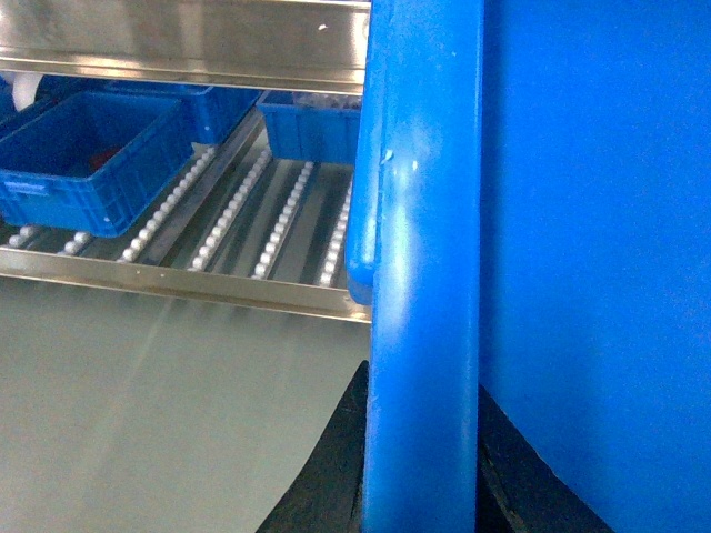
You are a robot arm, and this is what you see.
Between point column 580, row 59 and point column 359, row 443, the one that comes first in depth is point column 359, row 443.
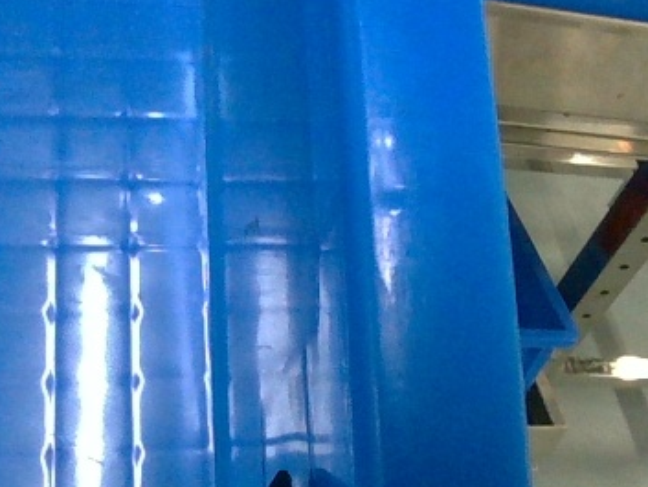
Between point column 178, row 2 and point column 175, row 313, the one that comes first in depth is point column 175, row 313.
